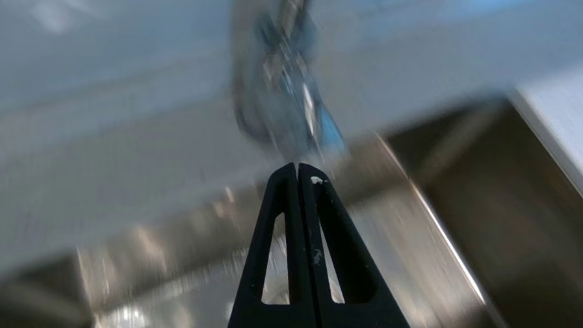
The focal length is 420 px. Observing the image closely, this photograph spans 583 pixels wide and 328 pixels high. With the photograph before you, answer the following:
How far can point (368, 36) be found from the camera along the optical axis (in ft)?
1.53

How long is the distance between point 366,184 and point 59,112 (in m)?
0.38

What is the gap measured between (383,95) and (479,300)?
335 millimetres

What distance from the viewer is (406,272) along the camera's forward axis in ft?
1.92

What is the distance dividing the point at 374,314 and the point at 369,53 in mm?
410

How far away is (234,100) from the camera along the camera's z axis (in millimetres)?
408

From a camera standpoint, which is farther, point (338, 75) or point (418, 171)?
point (418, 171)

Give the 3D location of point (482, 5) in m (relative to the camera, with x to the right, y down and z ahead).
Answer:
(0.217, -0.180, 0.511)

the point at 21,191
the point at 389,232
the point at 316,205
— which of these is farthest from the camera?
the point at 389,232

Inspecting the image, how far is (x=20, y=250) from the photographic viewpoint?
0.32 meters

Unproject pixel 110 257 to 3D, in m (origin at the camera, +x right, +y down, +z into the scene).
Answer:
(-0.168, 0.087, 0.379)

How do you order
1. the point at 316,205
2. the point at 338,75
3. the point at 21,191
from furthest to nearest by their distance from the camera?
the point at 338,75, the point at 21,191, the point at 316,205

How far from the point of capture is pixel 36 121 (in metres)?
0.34

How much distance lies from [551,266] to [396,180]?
0.739ft

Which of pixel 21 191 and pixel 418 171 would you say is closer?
pixel 21 191

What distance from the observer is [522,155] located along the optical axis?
0.46 m

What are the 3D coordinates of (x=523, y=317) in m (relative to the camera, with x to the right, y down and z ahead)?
(0.285, 0.190, 0.528)

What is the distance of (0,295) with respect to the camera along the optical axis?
12.16 inches

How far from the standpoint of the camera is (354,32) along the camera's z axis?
0.46m

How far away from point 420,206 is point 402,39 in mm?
260

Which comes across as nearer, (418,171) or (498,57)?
(498,57)

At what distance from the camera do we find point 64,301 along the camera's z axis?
40.6 centimetres

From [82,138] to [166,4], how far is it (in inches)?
5.58
